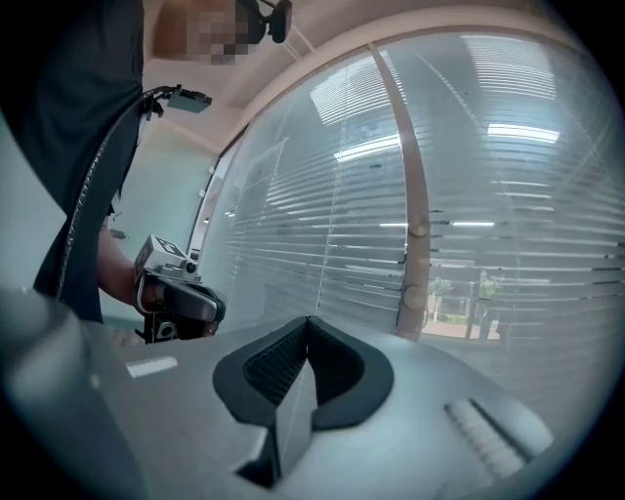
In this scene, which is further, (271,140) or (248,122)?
(248,122)

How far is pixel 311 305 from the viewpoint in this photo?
0.996ft

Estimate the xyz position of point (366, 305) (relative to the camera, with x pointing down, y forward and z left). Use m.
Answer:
(0.104, 0.233, -0.098)

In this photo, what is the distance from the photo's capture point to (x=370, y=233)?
0.262 m

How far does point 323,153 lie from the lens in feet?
1.322

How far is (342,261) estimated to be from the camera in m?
0.287

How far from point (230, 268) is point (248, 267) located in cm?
14.1

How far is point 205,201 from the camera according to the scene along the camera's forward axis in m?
1.623

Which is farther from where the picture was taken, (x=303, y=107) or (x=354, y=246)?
(x=303, y=107)

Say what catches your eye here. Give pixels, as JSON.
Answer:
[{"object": "blinds", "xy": [508, 226]}]

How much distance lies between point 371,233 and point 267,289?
1.022 feet

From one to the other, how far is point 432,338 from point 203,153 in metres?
2.497

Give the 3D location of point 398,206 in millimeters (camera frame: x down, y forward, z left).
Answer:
(-67, 233, -157)

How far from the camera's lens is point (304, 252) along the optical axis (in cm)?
35.4

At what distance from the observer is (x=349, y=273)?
0.271 metres

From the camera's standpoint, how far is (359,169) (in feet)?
1.023

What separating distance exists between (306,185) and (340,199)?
0.449ft

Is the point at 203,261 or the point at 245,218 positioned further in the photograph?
the point at 203,261
